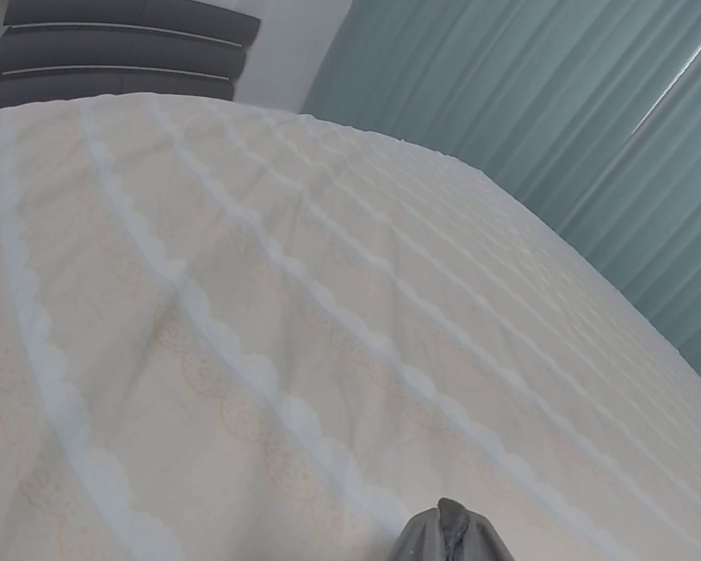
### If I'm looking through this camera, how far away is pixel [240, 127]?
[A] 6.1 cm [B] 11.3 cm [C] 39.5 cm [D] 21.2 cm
[C] 39.5 cm

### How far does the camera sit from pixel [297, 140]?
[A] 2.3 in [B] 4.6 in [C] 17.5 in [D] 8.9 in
[C] 17.5 in

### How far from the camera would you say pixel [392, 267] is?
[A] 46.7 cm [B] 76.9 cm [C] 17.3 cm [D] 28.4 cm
[D] 28.4 cm

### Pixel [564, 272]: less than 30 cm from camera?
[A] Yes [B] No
[B] No

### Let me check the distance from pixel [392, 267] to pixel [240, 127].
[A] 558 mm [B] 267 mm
[B] 267 mm

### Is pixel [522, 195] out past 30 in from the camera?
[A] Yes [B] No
[A] Yes

